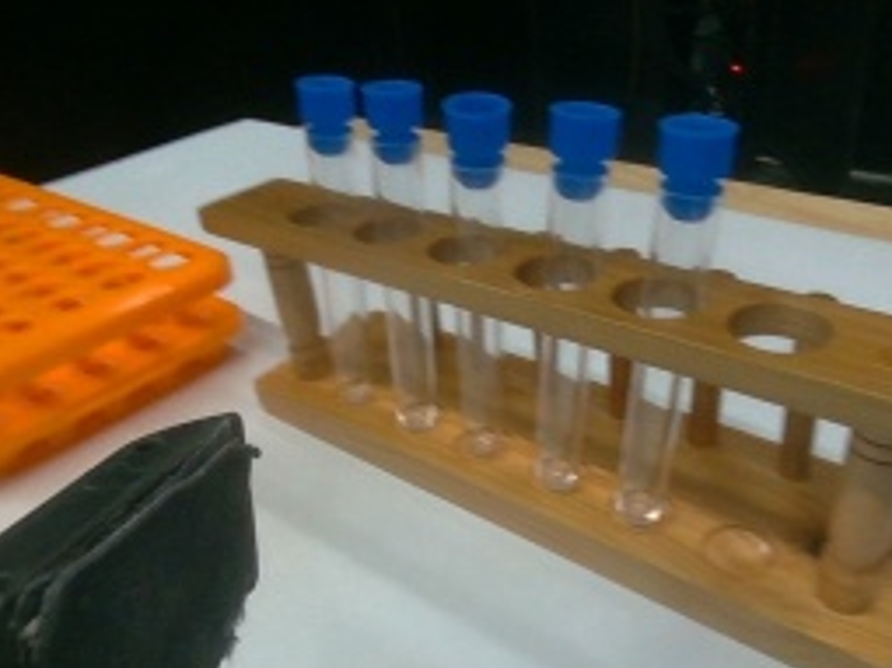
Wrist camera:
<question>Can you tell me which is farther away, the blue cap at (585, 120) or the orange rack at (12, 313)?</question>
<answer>Comparing the orange rack at (12, 313) and the blue cap at (585, 120), the more distant object is the orange rack.</answer>
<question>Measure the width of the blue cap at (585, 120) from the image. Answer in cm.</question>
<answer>From the image, the width of the blue cap at (585, 120) is estimated at 1.4 cm.</answer>
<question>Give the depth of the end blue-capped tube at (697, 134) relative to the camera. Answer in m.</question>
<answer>The distance between the lens and the end blue-capped tube at (697, 134) is 0.156 m.</answer>
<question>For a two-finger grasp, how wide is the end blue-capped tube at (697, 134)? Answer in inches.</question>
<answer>A grasp on the end blue-capped tube at (697, 134) requires a jaw opening of about 0.6 in.</answer>
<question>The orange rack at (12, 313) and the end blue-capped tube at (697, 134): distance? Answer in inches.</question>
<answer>As the crow flies, the orange rack at (12, 313) to the end blue-capped tube at (697, 134) is 10.4 in.</answer>
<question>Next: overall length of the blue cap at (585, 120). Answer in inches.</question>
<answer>From one end to the other, the blue cap at (585, 120) is roughly 0.8 in.</answer>
